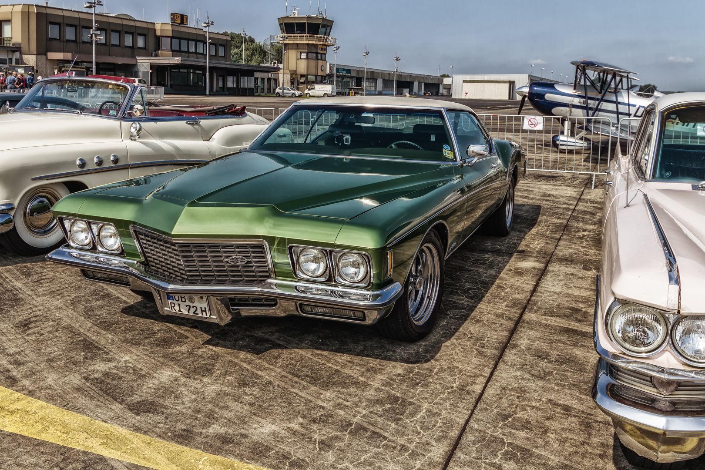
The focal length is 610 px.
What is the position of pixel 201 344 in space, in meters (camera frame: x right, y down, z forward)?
(-0.97, 0.70, 3.93)

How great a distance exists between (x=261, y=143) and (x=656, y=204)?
311cm

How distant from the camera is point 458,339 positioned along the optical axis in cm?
401

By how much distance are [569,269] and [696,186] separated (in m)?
2.29

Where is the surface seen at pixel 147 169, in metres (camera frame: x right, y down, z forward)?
(-2.17, -0.69, 6.46)

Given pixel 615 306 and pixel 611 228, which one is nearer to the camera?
pixel 615 306

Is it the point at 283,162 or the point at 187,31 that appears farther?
the point at 187,31

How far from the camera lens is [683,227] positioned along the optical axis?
9.20 feet

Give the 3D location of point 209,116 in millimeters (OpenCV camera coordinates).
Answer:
(-1781, -1476, 7652)

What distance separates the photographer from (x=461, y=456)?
109 inches

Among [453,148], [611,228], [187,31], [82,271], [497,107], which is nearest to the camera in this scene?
[611,228]

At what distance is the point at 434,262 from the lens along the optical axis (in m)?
4.12

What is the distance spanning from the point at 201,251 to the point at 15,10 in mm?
59840

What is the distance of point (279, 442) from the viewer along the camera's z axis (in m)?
2.86

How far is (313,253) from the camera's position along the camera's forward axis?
130 inches

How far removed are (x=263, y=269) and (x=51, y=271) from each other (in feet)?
9.45

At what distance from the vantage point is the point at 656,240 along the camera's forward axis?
8.54 ft

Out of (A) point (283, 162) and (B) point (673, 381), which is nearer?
(B) point (673, 381)

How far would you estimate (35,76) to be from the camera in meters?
43.6

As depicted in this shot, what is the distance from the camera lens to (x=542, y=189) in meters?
10.2

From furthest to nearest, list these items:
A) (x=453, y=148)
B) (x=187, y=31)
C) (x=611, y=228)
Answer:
(x=187, y=31) → (x=453, y=148) → (x=611, y=228)

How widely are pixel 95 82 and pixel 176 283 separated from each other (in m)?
4.30

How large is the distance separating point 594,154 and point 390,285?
1472 cm
